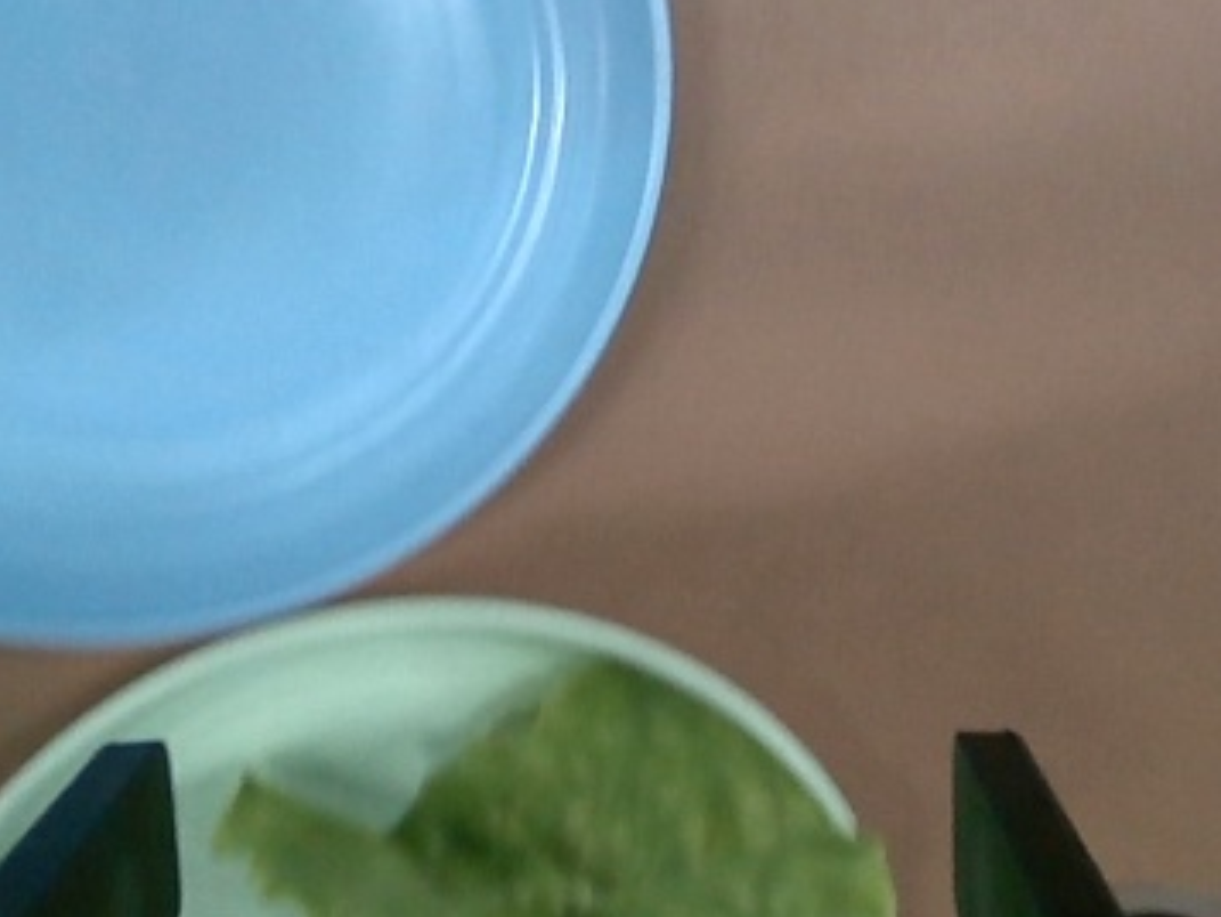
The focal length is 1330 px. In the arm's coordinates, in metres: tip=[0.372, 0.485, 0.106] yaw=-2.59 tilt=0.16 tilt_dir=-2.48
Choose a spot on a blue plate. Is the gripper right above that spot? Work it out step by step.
Blue plate: pixel (70, 25)
Where the gripper would land: (516, 510)
Error right in the image ≈ -0.081 m
Error up in the image ≈ 0.098 m
Image right, in the arm's axes = (cos(yaw), sin(yaw)) = (cos(-2.59), sin(-2.59)) = (-0.852, -0.524)
Image up, in the arm's axes = (-sin(yaw), cos(yaw)) = (0.524, -0.852)
Move = error right × image right + error up × image up = -0.081 × (-0.852, -0.524) + 0.098 × (0.524, -0.852) = (0.120, -0.041) m
New position = tip + move = (0.372, 0.485) + (0.120, -0.041) = (0.492, 0.444) m
Length of the move = √(0.120² + (-0.041)²) = 0.127 m
Lined up (within 0.02 m)? 0.127 ≥ 0.02, so no
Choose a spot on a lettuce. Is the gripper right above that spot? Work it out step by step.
Lettuce: pixel (583, 901)
Where the gripper would land: (516, 510)
Error right in the image ≈ 0.010 m
Error up in the image ≈ -0.079 m
Image right, in the arm's axes = (cos(yaw), sin(yaw)) = (cos(-2.59), sin(-2.59)) = (-0.852, -0.524)
Image up, in the arm's axes = (-sin(yaw), cos(yaw)) = (0.524, -0.852)
Move = error right × image right + error up × image up = 0.010 × (-0.852, -0.524) + (-0.079) × (0.524, -0.852) = (-0.050, 0.062) m
New position = tip + move = (0.372, 0.485) + (-0.050, 0.062) = (0.322, 0.547) m
Length of the move = √((-0.050)² + 0.062²) = 0.080 m
Lined up (within 0.02 m)? 0.080 ≥ 0.02, so no
